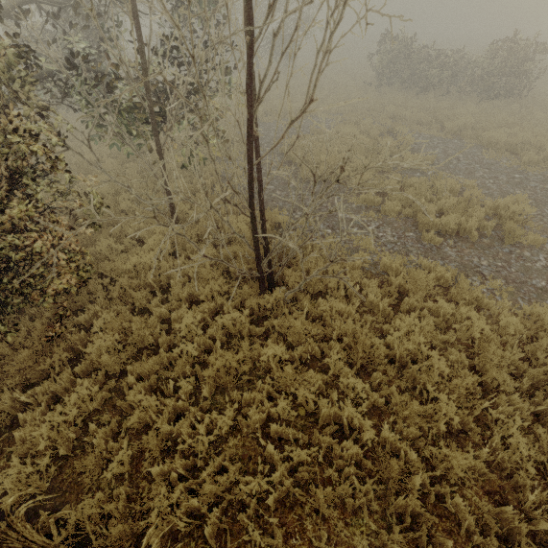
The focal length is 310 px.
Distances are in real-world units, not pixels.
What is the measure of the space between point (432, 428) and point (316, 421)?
166 centimetres

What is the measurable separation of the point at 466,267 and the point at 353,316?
3.61m

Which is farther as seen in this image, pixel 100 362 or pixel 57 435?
pixel 100 362

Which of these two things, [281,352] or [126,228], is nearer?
[281,352]

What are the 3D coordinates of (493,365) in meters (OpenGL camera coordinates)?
(3.62, -1.51, -4.91)

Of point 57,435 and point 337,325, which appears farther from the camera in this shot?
point 337,325

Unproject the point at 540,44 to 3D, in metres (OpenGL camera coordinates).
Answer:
(15.46, 13.23, -17.81)

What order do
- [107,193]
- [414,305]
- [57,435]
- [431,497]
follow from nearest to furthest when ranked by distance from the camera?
[431,497], [57,435], [414,305], [107,193]

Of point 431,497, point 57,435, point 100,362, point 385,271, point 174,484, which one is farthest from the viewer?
point 385,271

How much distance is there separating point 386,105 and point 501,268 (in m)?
15.5

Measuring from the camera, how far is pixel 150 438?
3926 millimetres

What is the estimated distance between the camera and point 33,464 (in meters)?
4.04

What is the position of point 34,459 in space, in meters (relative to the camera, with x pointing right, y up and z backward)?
(-3.13, -2.43, -4.03)

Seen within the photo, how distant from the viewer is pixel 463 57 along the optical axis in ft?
70.6

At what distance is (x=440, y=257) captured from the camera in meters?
7.61

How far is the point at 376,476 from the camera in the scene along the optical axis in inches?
142

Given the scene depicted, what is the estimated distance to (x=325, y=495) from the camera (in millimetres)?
3497

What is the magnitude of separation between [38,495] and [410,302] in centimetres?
655

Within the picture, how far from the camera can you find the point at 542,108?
17.3 meters

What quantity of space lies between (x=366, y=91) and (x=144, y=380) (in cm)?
2397

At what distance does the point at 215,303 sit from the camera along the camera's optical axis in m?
6.24

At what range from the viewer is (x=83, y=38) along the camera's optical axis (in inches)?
487

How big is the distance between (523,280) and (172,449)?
796cm
